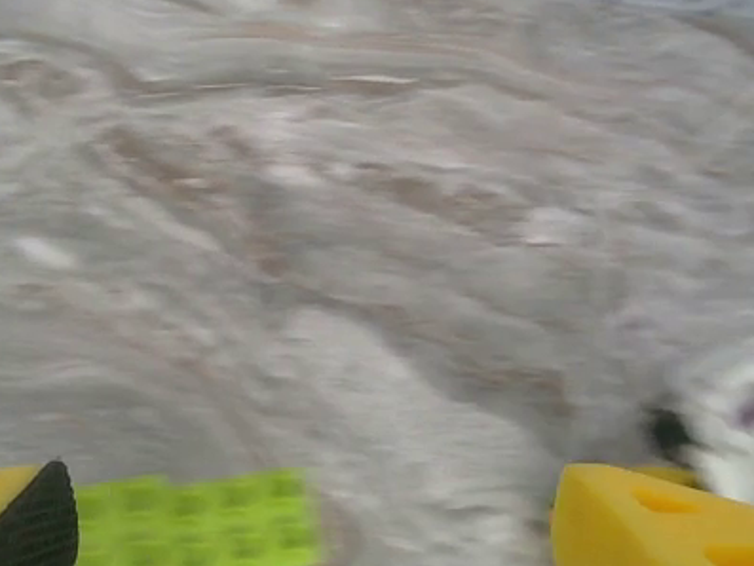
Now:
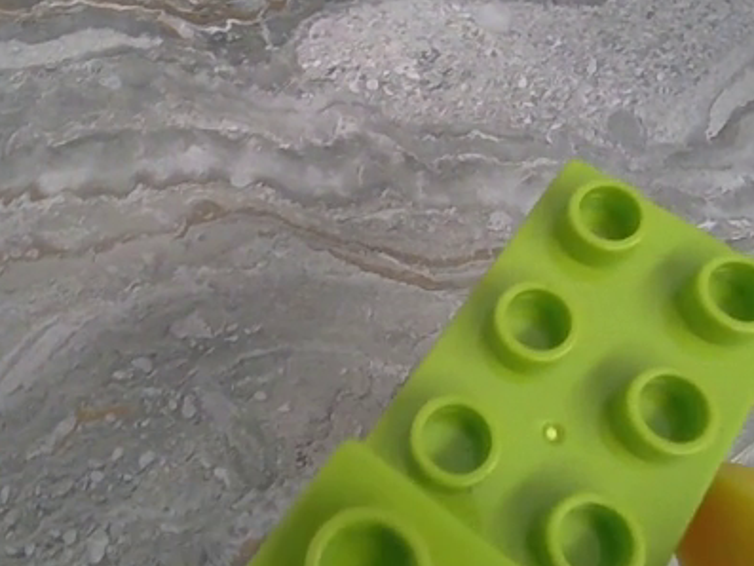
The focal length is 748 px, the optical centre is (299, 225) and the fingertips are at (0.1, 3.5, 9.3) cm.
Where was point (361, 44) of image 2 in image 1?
[327, 337]
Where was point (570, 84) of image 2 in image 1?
[405, 432]
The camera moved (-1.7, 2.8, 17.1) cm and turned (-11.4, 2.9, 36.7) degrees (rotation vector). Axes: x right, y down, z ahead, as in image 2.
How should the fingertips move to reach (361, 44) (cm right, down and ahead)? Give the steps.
In image 1: (327, 337)
Lens distortion: small
With the camera's turn undone = (327, 337) rotated by (11.4, -2.9, -36.7) degrees = (306, 170)
Disparity in y = 170 − 44 = 126 px
Pixels from centre = 170 − 225 = -55 px
Depth = (focal length × move down − pixels from centre × move ahead) / disparity = (748 × 2.8 − (-55) × 17.1) / 126 = (2094.4 − (-940.5)) / 126 = 3034.9 / 126 = 24.1 cm
Right of the camera = (x − centre x) × depth / focal length = (361 − 299) × 24.1 / 748 = 2.0 cm
Down from the camera = (y − centre y) × depth / focal length = (44 − 225) × 24.1 / 748 = -5.8 cm
From the fingertips = (right, down, depth) − fingertips = (2.0, -5.8, 24.1) − (0.1, 3.5, 9.3) = (1.9, -9.3, 14.8) cm
Between the fingers? no
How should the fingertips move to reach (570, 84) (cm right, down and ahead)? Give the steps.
In image 1: (405, 432)
Lens distortion: small
With the camera's turn undone = (405, 432) rotated by (11.4, -2.9, -36.7) degrees = (421, 198)
Disparity in x = 421 − 570 = -149 px
Pixels from centre = 421 − 299 = 122 px
Depth = (focal length × move right − pixels from centre × move ahead) / disparity = (748 × (-1.7) − 122 × 17.1) / (-149) = (-1271.6 − 2086.2) / (-149) = -3357.8 / (-149) = 22.5 cm
Right of the camera = (x − centre x) × depth / focal length = (570 − 299) × 22.5 / 748 = 8.2 cm
Down from the camera = (y − centre y) × depth / focal length = (84 − 225) × 22.5 / 748 = -4.2 cm
From the fingertips = (right, down, depth) − fingertips = (8.2, -4.2, 22.5) − (0.1, 3.5, 9.3) = (8.1, -7.7, 13.2) cm
Between the fingers? no
